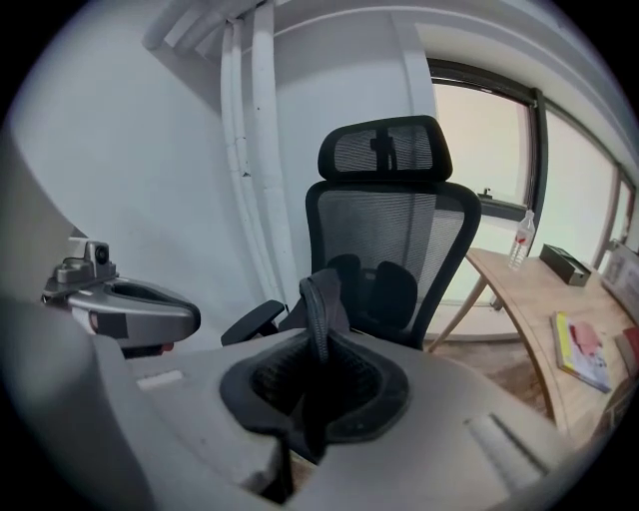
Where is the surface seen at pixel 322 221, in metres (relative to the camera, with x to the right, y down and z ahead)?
(0.010, -0.119, 0.534)

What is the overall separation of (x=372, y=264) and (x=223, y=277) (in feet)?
3.10

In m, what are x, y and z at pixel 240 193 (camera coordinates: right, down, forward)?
(-0.367, -0.280, 0.615)

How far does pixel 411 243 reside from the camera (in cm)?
37.7

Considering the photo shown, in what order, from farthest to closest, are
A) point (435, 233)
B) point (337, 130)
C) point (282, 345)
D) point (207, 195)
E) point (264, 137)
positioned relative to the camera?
point (207, 195)
point (264, 137)
point (337, 130)
point (435, 233)
point (282, 345)

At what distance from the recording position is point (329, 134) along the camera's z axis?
38.6 centimetres

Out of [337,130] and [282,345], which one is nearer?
[282,345]

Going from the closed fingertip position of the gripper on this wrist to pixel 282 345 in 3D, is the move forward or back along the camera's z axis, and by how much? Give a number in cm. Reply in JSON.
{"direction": "back", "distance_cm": 2.5}

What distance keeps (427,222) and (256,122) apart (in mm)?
677

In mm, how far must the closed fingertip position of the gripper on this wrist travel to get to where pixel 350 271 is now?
410

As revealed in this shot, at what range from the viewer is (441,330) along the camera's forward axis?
830 mm

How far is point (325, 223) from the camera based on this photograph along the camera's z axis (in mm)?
529

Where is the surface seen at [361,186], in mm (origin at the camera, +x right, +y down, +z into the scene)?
(128, -209, 430)

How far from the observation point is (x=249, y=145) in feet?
1.66

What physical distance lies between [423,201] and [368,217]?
160mm

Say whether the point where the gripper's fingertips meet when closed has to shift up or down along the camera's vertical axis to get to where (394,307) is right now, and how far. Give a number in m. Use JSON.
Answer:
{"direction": "down", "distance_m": 0.116}

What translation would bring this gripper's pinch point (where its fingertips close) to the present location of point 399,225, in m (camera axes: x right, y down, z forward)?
(0.228, -0.134, 0.281)

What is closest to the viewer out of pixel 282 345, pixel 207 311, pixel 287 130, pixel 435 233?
pixel 282 345

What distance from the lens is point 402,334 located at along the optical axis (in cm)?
44.4

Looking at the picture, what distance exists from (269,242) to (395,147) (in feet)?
2.05

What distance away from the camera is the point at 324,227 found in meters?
0.53

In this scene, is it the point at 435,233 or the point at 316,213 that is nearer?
the point at 435,233

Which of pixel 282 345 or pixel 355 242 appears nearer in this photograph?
pixel 282 345

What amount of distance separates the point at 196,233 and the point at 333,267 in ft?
2.60

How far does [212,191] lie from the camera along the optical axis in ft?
2.45

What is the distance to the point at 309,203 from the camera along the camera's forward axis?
0.55m

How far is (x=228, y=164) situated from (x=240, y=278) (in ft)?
2.53
